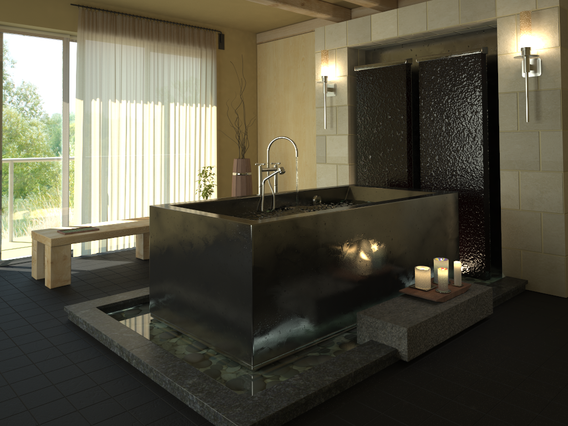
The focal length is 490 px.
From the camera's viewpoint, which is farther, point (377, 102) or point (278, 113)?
point (278, 113)

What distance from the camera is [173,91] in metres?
5.59

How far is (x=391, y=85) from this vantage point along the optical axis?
457cm

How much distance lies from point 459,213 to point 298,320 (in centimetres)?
213

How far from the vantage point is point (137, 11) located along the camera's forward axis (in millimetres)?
5250

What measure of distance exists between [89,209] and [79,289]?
1293 mm

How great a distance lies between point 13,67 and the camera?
464 cm

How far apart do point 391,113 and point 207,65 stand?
2432 millimetres

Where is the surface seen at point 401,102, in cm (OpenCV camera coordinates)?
(108, -94, 451)

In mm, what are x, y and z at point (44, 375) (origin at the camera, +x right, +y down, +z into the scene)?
(-1250, 885, 2563)

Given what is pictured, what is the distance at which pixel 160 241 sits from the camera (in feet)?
10.4

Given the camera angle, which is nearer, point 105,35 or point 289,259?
point 289,259

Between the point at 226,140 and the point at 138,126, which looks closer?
the point at 138,126

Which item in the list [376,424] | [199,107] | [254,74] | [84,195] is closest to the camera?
[376,424]

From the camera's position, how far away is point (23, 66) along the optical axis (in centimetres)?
470

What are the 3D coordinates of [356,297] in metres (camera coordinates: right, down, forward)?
(0.45, 0.58, 3.09)

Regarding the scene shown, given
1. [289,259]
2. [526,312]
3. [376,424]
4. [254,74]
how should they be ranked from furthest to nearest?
[254,74] > [526,312] > [289,259] > [376,424]

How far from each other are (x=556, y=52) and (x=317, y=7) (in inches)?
89.0

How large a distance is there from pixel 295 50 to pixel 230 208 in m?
3.03

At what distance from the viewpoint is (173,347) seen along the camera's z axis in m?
2.86

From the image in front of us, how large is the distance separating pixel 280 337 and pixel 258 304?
0.27m

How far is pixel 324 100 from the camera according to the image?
5.04 metres

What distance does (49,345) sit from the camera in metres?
2.92
